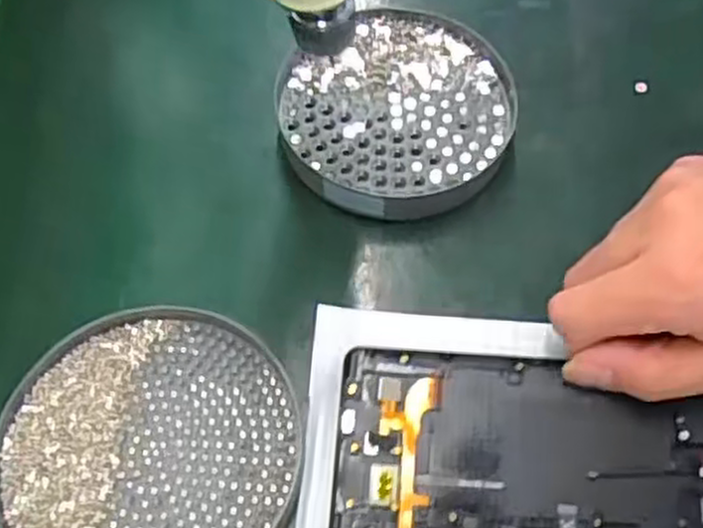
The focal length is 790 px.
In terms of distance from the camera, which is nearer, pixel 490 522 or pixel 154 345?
pixel 490 522

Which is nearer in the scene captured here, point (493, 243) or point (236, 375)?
point (236, 375)

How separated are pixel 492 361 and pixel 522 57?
7.34 inches

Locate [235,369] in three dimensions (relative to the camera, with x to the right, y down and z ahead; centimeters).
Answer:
(-4.7, 4.4, 32.8)

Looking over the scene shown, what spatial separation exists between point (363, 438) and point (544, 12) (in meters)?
0.265

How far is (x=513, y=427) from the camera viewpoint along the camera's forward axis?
30.8 cm

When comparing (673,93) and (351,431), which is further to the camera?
(673,93)

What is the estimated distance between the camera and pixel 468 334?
326mm

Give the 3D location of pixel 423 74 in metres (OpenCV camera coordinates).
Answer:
(0.037, -0.096, 0.395)

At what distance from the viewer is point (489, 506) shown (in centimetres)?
29.5

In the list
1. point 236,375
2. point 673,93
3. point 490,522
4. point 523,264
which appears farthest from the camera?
point 673,93

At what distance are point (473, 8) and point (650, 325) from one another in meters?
0.235

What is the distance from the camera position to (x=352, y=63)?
1.298 feet

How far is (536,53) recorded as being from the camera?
1.388 feet

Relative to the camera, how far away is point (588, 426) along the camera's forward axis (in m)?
0.306

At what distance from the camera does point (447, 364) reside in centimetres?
31.8

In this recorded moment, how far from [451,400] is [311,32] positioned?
0.158 metres

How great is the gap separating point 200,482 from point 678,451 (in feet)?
0.610

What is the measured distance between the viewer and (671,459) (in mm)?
299

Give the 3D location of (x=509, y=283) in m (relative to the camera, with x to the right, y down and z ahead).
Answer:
(0.073, 0.009, 0.359)

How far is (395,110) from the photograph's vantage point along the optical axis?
38.6 centimetres

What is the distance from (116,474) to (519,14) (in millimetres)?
315

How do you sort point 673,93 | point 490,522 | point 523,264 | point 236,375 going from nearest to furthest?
point 490,522 < point 236,375 < point 523,264 < point 673,93
